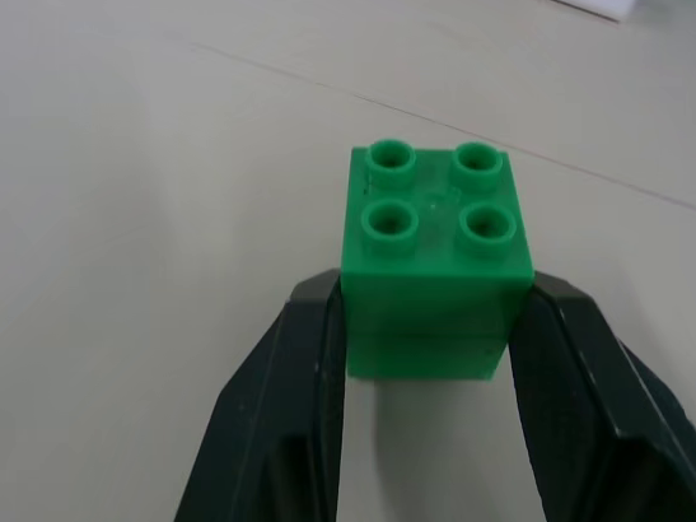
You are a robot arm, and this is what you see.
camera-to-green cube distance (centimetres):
8.1
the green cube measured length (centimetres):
4.4
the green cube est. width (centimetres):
3.1
